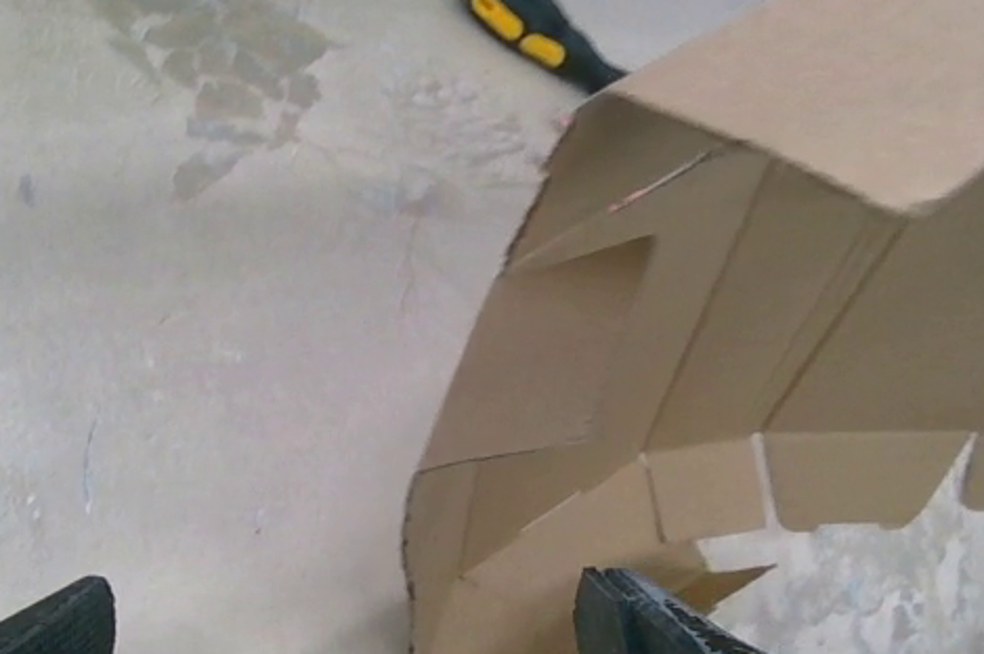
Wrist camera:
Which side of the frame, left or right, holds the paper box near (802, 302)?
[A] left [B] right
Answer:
B
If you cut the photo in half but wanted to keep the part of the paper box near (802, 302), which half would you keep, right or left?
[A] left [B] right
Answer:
B
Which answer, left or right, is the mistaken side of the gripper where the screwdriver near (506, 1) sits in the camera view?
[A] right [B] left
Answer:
B
